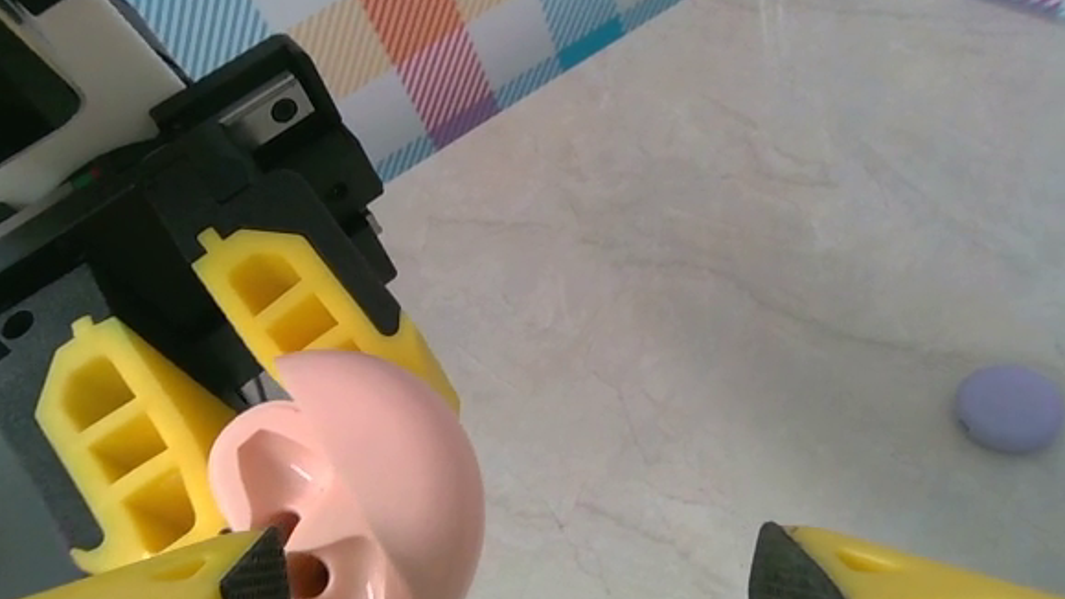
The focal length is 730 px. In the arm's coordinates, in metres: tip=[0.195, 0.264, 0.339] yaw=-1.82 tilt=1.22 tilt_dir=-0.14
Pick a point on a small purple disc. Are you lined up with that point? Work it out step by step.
Small purple disc: at (1007, 408)
Going straight down, the gripper lands: below the picture
Error right in the picture ≈ 0.187 m
Error up in the picture ≈ 0.179 m
Picture right, in the arm's axes = (cos(yaw), sin(yaw)) = (cos(-1.82), sin(-1.82)) = (-0.247, -0.969)
Picture up, in the arm's axes = (-sin(yaw), cos(yaw)) = (0.969, -0.247)
Move = error right × picture right + error up × picture up = 0.187 × (-0.247, -0.969) + 0.179 × (0.969, -0.247) = (0.127, -0.225) m
New position = tip + move = (0.195, 0.264) + (0.127, -0.225) = (0.322, 0.039) m
Length of the move = √(0.127² + (-0.225)²) = 0.258 m
Lined up (within 0.02 m)? 0.258 ≥ 0.02, so no
